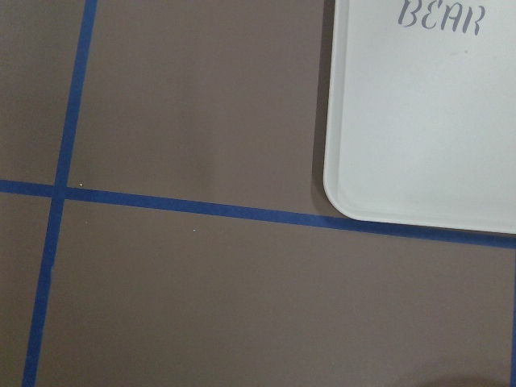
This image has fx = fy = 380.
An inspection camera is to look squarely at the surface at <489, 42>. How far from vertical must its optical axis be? Around 0 degrees
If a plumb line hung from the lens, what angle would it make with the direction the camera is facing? Around 8 degrees
